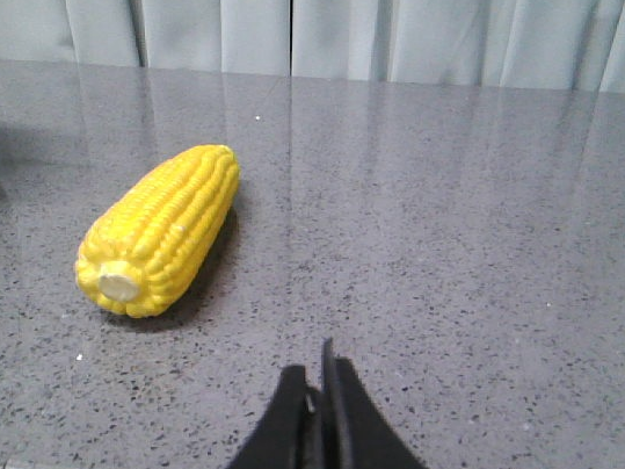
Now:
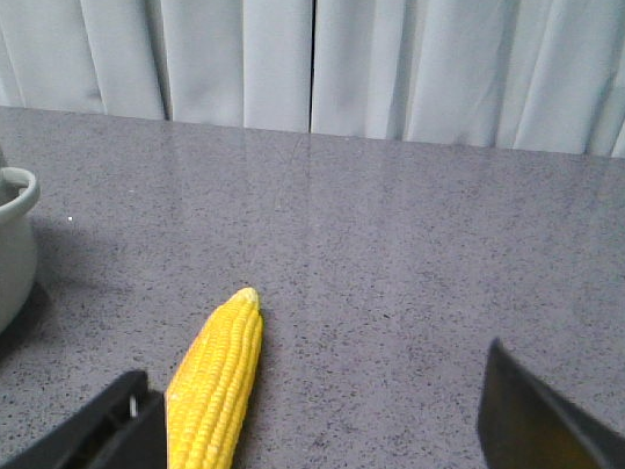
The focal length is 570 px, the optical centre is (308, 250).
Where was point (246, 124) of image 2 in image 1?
[224, 69]
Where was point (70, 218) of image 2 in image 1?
[31, 122]
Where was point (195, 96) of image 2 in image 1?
[171, 41]
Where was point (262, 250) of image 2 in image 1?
[240, 144]
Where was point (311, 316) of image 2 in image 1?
[293, 185]
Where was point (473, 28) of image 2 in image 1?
out of view
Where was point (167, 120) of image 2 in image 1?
[142, 66]
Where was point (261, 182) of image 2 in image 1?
[239, 103]
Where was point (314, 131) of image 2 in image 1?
[295, 74]
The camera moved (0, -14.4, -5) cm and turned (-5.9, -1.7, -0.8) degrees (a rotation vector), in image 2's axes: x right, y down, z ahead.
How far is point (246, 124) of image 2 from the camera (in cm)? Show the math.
In image 1: (224, 69)
Lens distortion: small
Without the rotation = (224, 69) rotated by (5.9, 1.7, 0.8) degrees = (241, 2)
Shift in y = 2 - 124 = -122 px
Pixels from centre = 2 - 250 = -248 px
Depth = (focal length * move down - pixels from centre * move ahead) / shift = (570 * (-14.4) - (-248) * (-5)) / (-122) = (-8208 - 1240) / (-122) = -9448 / (-122) = 77.4 cm
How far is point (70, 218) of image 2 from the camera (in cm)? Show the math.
In image 1: (31, 122)
Lens distortion: small
Without the rotation = (31, 122) rotated by (5.9, 1.7, 0.8) degrees = (46, 57)
Shift in y = 57 - 218 = -161 px
Pixels from centre = 57 - 250 = -193 px
Depth = (focal length * move down - pixels from centre * move ahead) / shift = (570 * (-14.4) - (-193) * (-5)) / (-161) = (-8208 - 965) / (-161) = -9173 / (-161) = 57.0 cm
